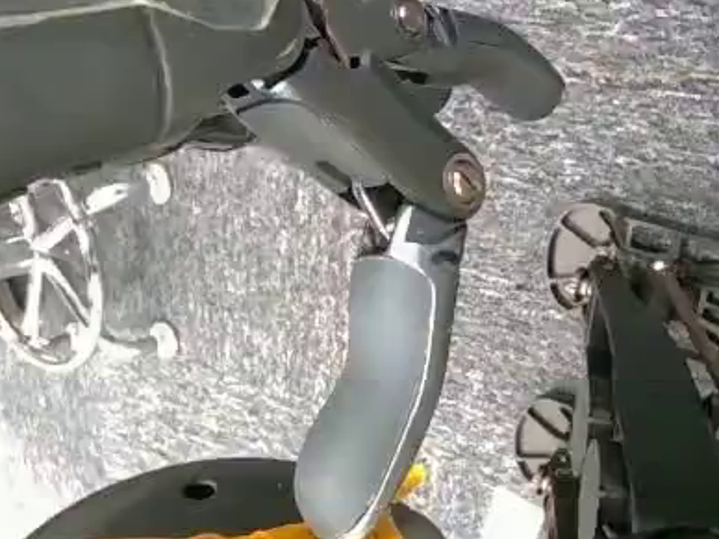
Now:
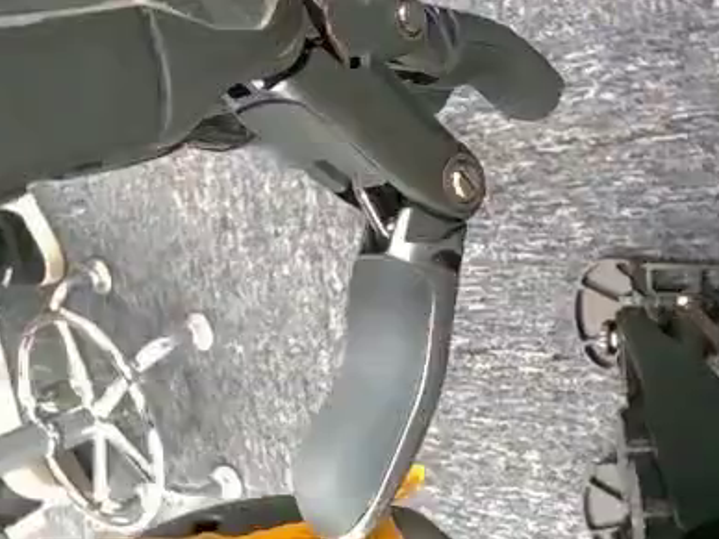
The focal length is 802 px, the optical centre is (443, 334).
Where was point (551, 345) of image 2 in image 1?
[517, 274]
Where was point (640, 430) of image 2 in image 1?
[604, 404]
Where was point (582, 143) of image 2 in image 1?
[593, 80]
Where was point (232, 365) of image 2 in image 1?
[186, 225]
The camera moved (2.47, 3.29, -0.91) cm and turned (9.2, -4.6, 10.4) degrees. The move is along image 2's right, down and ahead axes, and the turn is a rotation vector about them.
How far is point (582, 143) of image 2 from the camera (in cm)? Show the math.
Same point in image 1: (593, 80)
Lens distortion: small
Without the rotation = (593, 80) rotated by (-9.2, 4.6, -10.4) degrees = (617, 185)
Disparity in y = 185 − 143 = 42 px
Pixels from centre = 185 − 334 = -149 px
Depth = (focal length × move down − pixels from centre × move ahead) / disparity = (802 × 3.29 − (-149) × (-0.91)) / 42 = (2638.58 − 135.59) / 42 = 2502.99 / 42 = 59.6 cm
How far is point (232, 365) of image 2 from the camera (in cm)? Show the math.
Same point in image 1: (186, 225)
Lens distortion: small
Without the rotation = (186, 225) rotated by (-9.2, 4.6, -10.4) degrees = (253, 396)
Disparity in y = 396 − 365 = 31 px
Pixels from centre = 396 − 334 = 62 px
Depth = (focal length × move down − pixels from centre × move ahead) / disparity = (802 × 3.29 − 62 × (-0.91)) / 31 = (2638.58 − (-56.42)) / 31 = 2695 / 31 = 86.9 cm
